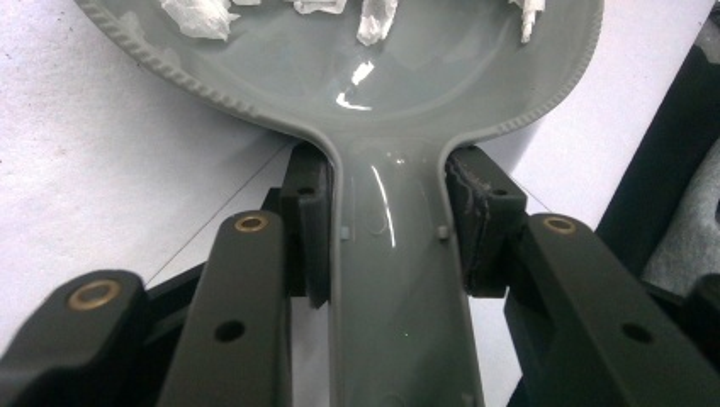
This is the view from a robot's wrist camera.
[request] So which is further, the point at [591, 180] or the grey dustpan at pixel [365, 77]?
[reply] the point at [591, 180]
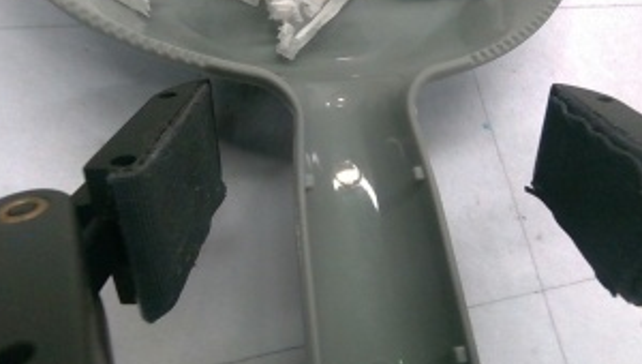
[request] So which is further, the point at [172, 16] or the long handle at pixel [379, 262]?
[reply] the point at [172, 16]
